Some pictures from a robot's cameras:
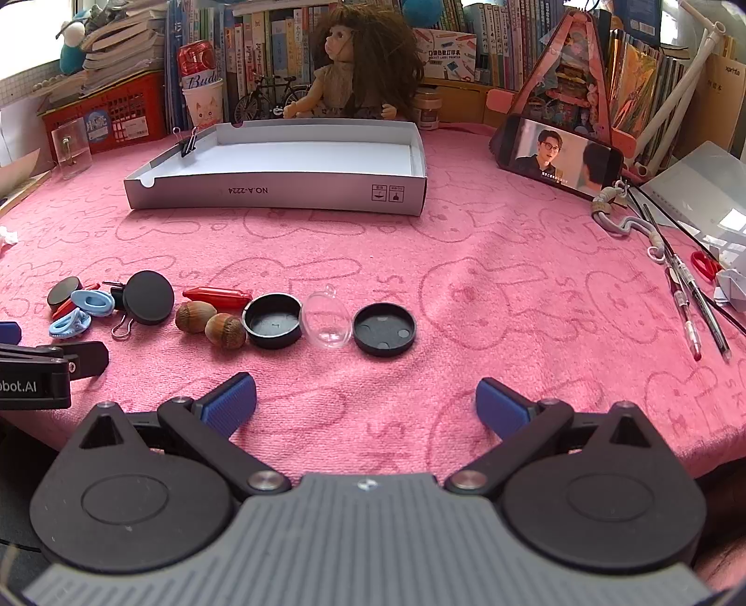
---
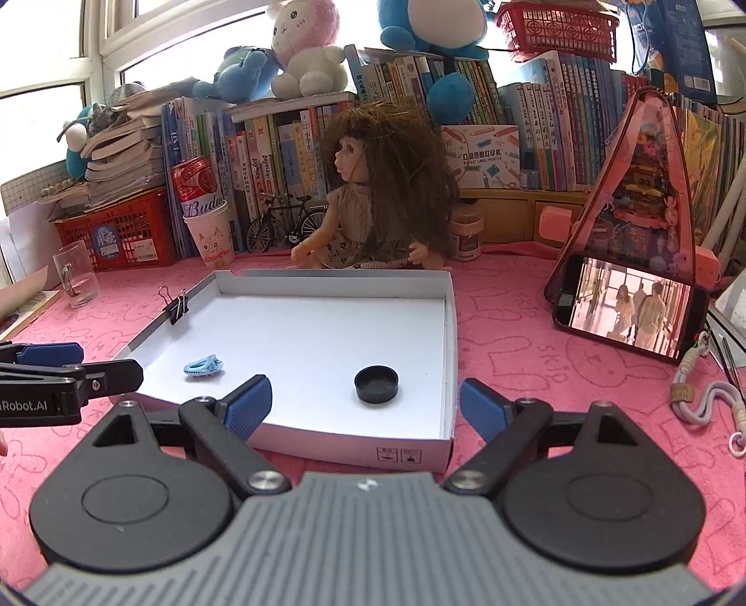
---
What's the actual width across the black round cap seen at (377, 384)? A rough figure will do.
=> 3 centimeters
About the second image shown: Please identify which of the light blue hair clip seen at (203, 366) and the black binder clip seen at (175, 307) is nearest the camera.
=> The light blue hair clip
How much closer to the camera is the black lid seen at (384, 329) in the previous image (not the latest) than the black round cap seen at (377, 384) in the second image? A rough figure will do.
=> 8 centimeters
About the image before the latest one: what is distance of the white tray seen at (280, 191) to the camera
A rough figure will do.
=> 28 centimeters
